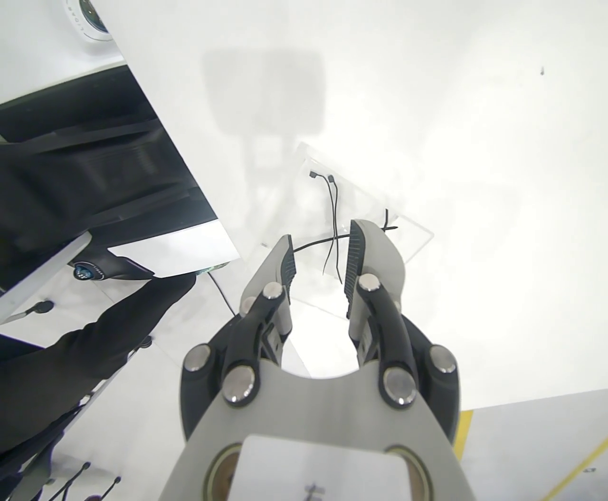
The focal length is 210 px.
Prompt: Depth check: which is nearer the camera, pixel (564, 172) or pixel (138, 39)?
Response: pixel (138, 39)

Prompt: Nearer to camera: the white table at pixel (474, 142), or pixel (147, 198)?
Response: the white table at pixel (474, 142)

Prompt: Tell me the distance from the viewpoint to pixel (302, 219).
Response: 0.170m

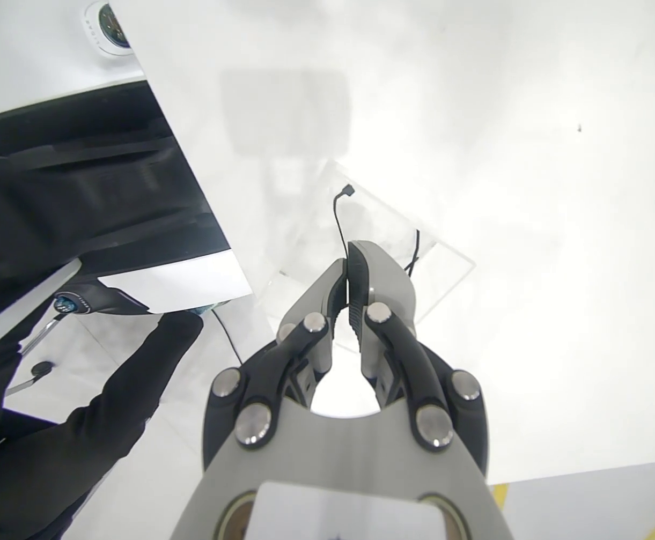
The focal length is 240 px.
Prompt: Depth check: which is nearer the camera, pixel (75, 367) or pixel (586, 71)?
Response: pixel (586, 71)

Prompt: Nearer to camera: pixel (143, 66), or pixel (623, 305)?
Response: pixel (143, 66)

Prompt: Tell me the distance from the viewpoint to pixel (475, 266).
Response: 0.172m

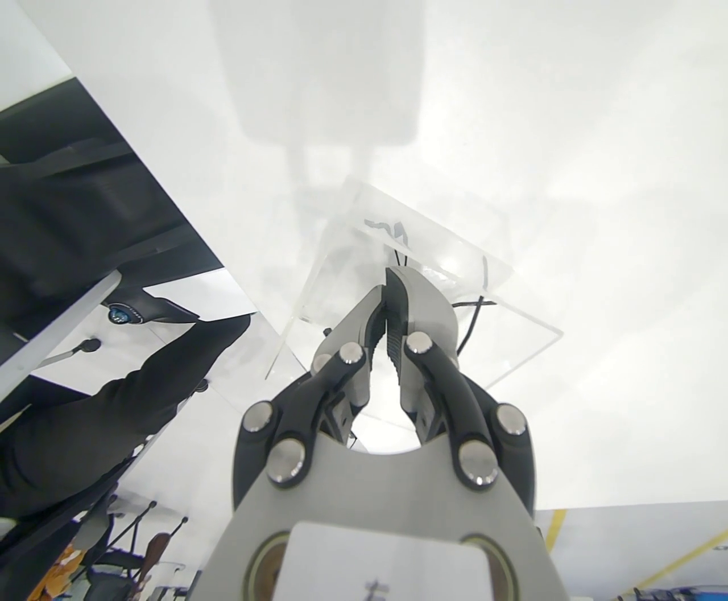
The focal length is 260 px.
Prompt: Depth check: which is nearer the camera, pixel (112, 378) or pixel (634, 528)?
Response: pixel (112, 378)

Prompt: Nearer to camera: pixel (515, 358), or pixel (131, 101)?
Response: pixel (131, 101)

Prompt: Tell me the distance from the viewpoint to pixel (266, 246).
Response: 0.126m

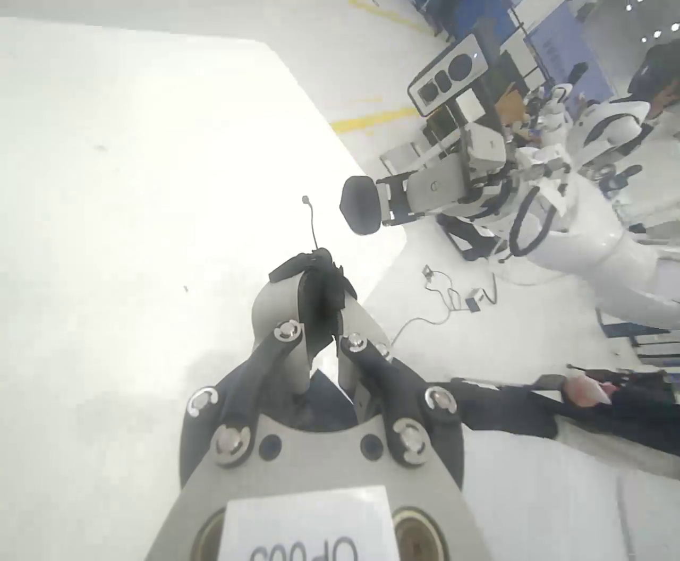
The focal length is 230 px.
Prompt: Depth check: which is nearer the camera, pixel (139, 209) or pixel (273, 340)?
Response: pixel (273, 340)

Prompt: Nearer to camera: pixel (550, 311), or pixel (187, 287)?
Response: pixel (187, 287)

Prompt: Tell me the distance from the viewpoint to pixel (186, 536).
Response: 0.046m

